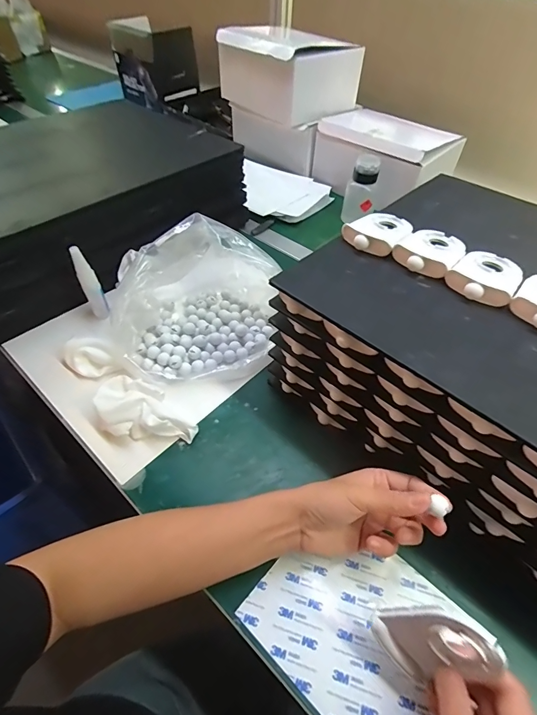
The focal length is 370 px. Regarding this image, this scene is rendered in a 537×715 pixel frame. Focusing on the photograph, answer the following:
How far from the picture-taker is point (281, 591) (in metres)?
0.327

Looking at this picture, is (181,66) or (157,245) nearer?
(157,245)

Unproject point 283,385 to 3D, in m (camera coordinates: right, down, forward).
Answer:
(0.018, 0.035, 0.454)

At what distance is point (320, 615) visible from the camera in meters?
0.316

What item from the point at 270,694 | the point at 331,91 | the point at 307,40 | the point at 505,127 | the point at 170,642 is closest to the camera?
the point at 270,694

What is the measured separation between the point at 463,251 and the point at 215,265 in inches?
13.06

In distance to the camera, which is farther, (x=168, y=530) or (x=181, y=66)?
(x=181, y=66)

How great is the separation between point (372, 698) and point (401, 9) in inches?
66.47

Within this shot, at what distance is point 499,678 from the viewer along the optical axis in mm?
236

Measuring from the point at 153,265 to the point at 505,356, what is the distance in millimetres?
378

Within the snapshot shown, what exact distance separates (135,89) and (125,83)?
0.026 metres

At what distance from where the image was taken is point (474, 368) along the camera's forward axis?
29.1 cm

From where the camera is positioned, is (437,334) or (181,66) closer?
(437,334)

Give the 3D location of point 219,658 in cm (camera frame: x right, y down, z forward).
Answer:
(-5.9, 36.5, 44.7)

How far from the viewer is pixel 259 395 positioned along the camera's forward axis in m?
0.463

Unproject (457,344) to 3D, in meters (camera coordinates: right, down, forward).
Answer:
(0.157, -0.010, 0.307)

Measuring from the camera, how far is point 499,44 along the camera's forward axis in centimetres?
117.6

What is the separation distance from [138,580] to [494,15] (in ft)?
5.538

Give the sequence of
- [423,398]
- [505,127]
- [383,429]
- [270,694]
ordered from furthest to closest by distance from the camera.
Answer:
1. [505,127]
2. [270,694]
3. [383,429]
4. [423,398]

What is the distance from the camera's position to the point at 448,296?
34.5 cm

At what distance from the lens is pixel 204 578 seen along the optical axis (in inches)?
12.15

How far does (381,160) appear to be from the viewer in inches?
25.24
